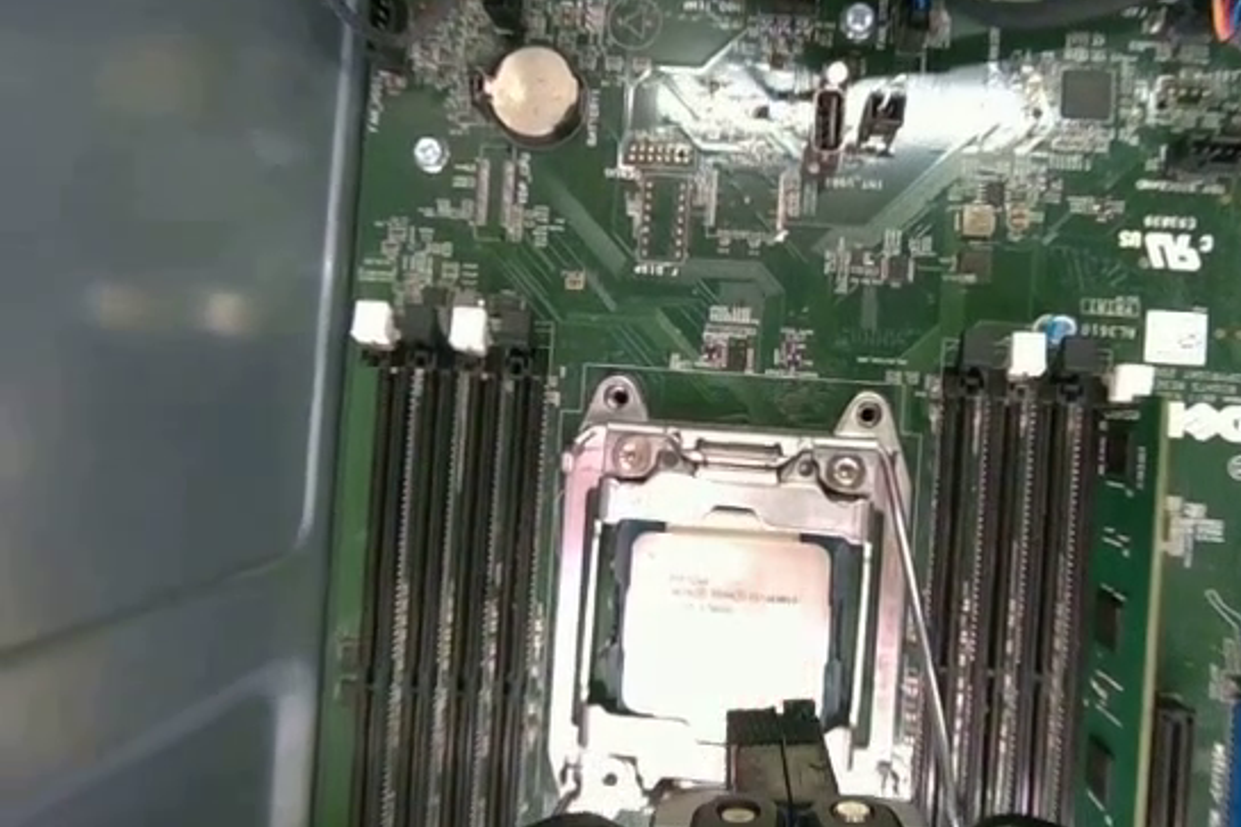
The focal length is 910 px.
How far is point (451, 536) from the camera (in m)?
0.20
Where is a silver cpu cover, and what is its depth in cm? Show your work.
Location: (725, 561)
Endpoints: (557, 595), (906, 598)
Apparent size = √((906 - 557)² + (598 - 595)²) = 349 px
True size ≈ 7.6 cm
Depth = focal length · true size / apparent size = 910 · 7.6 / 349 = 19.8 cm
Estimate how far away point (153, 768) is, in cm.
15.2
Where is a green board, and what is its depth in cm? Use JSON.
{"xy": [1116, 178], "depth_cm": 20.0}
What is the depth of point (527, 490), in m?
0.20
